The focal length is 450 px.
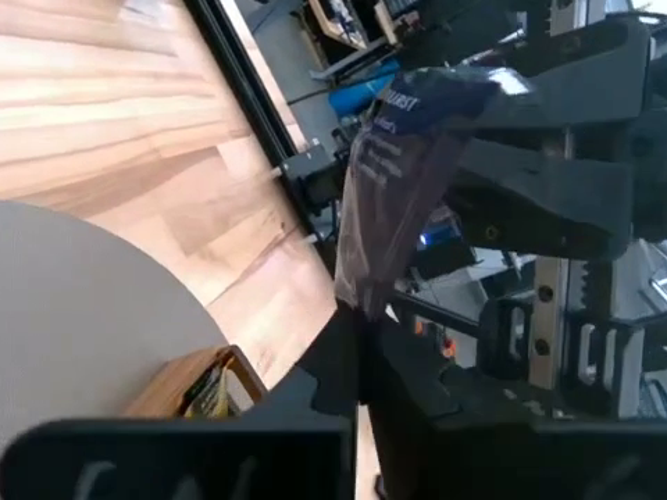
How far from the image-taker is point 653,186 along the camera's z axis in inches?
5.80

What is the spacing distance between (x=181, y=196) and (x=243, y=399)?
8.28 inches

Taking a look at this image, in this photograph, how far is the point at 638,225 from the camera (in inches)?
6.08

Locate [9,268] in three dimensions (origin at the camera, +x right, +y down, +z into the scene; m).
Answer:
(-0.193, 0.011, 0.260)

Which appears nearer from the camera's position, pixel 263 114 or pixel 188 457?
pixel 188 457

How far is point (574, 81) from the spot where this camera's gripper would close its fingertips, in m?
0.10

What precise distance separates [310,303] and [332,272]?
10.4cm

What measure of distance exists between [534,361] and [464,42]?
4574 mm

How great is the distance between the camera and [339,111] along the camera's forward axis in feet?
14.16

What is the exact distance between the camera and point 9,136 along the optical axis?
0.29m

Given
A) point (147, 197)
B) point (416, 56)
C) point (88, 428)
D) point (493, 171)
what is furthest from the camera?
point (416, 56)

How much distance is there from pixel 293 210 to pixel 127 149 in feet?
0.96

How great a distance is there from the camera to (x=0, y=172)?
10.91 inches

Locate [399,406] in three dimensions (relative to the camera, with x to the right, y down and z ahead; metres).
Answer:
(0.011, 0.025, 0.073)

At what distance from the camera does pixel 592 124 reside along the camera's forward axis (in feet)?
0.45

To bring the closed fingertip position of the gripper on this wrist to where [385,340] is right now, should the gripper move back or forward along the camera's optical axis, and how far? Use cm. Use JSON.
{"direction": "back", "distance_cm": 2.3}

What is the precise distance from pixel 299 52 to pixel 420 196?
14.252ft

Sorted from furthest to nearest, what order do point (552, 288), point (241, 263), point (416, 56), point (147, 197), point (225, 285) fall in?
1. point (416, 56)
2. point (241, 263)
3. point (225, 285)
4. point (147, 197)
5. point (552, 288)

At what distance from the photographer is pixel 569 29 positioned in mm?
148

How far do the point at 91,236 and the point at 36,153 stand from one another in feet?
0.22

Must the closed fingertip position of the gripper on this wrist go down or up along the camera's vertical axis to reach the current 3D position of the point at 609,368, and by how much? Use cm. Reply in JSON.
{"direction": "down", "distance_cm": 2.2}

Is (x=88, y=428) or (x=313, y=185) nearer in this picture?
(x=88, y=428)

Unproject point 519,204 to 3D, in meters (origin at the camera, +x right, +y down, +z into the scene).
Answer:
(0.061, -0.015, 0.149)

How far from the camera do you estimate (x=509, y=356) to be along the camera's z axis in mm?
188

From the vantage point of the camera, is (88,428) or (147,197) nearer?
(88,428)

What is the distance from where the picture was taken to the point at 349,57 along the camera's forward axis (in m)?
4.20

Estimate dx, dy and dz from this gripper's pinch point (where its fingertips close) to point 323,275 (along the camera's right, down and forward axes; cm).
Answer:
(-2.3, 1.7, 54.8)
